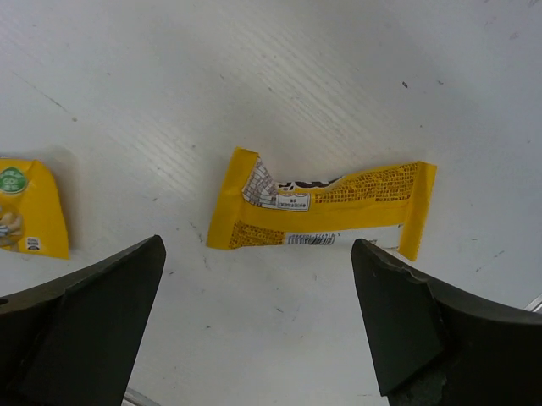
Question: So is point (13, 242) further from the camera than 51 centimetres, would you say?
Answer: No

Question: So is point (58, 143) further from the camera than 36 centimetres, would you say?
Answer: No

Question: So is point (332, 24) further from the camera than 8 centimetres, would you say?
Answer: Yes

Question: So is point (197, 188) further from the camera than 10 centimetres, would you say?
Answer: Yes

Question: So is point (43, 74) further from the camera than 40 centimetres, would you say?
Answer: No

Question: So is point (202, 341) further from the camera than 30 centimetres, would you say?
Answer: No

